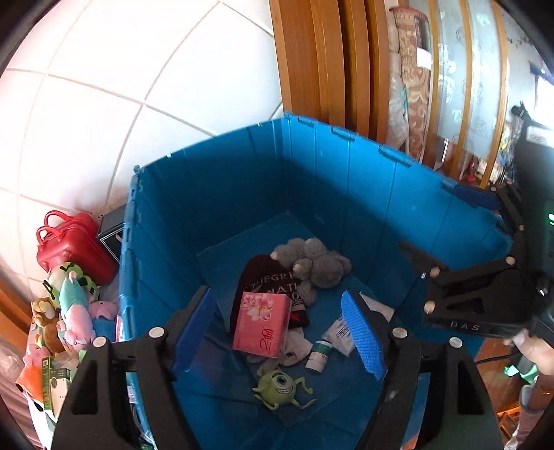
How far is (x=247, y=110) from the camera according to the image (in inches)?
25.38

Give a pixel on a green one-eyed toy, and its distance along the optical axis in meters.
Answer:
(279,384), 0.288 meters

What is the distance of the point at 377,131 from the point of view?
80.2 cm

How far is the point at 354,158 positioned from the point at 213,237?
1.416ft

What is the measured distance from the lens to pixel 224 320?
438mm

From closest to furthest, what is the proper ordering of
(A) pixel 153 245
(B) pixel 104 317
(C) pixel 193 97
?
(A) pixel 153 245
(B) pixel 104 317
(C) pixel 193 97

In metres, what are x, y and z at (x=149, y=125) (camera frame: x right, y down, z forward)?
(-0.396, -0.335, 0.513)

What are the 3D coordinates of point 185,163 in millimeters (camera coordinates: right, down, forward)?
(-219, -167, 458)

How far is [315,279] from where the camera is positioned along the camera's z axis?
46.4 cm

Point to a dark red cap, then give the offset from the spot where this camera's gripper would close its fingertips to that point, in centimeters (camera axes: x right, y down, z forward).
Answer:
(267, 280), offset (-2.1, 6.6, 32.7)

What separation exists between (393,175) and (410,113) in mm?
864

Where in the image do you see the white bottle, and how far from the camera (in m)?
[319, 357], 0.348 m

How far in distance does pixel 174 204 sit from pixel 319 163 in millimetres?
368

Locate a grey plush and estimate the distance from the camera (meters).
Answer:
[313,261], 0.481 meters

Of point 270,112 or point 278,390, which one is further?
point 270,112

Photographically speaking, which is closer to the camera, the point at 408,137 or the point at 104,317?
the point at 104,317

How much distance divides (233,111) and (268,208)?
355mm

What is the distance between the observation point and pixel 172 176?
1.494ft

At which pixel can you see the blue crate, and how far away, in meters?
(311, 173), 0.508 meters

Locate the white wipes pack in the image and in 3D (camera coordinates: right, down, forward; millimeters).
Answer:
[338, 332], at (117, 188, 366)

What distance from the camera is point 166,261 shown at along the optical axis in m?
0.300

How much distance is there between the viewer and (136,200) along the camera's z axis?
282mm

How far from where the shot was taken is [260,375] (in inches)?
13.56
